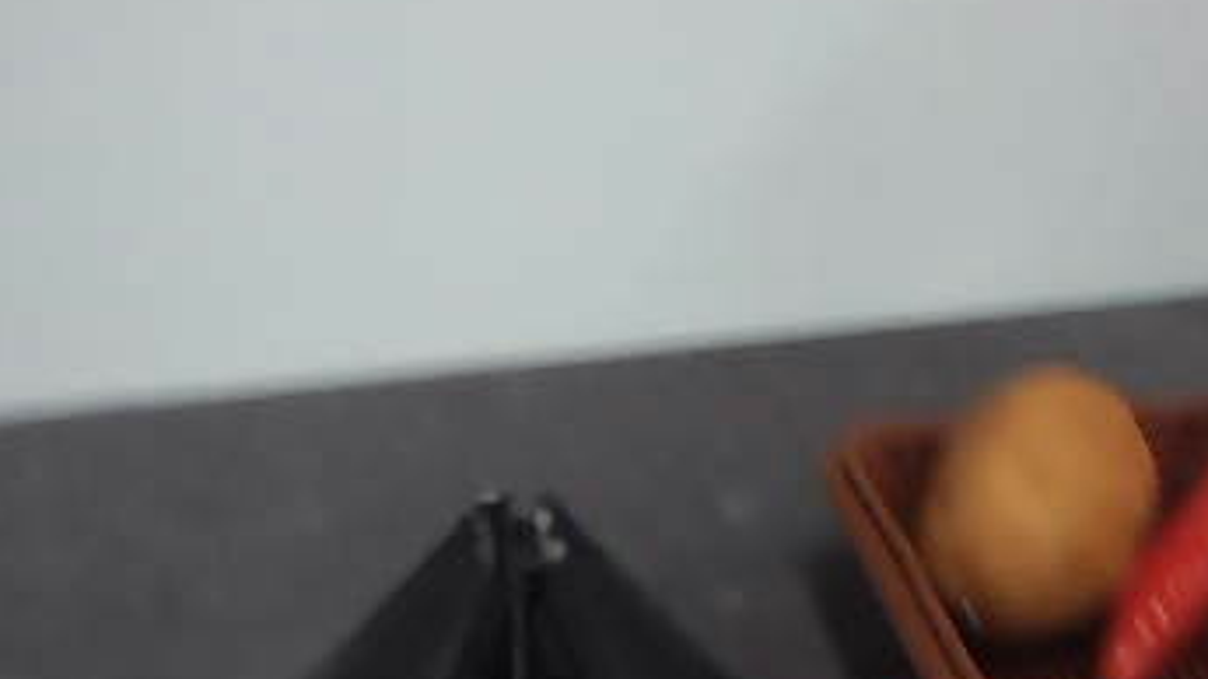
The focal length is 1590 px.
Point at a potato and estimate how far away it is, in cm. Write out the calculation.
Position in the image: (1045, 488)
Opposite edges: (984, 631), (1092, 380)
Size in the image = √((1092 − 984)² + (631 − 380)²) = 273 px
Actual size ≈ 8.6 cm
Distance = focal length × actual size / size in the image = 1590 × 8.6 / 273 = 50.1 cm
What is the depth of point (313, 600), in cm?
59.4
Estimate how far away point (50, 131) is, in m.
0.761
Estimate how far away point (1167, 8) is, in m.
0.799
